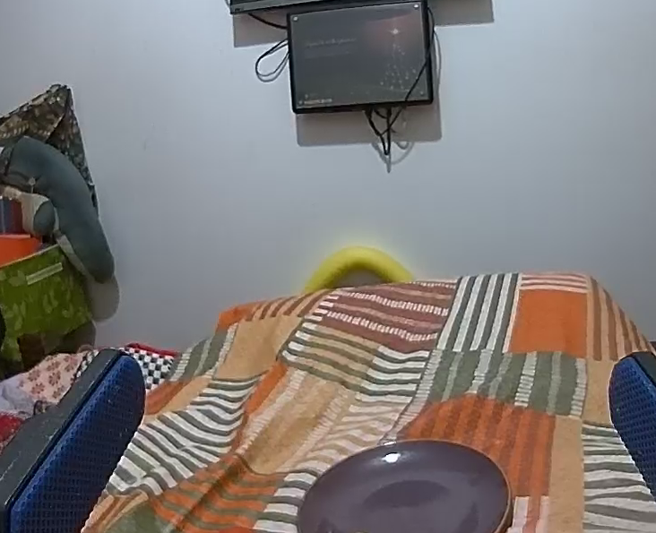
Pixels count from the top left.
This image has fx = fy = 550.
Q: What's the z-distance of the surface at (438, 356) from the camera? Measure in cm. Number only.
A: 76.1
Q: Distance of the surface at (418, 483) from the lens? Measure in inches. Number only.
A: 20.0
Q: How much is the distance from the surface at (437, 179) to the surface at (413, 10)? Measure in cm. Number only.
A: 47.4
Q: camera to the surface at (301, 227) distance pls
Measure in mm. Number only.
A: 1650
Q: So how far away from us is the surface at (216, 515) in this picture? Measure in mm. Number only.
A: 510
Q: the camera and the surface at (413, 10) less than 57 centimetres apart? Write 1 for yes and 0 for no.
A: 0
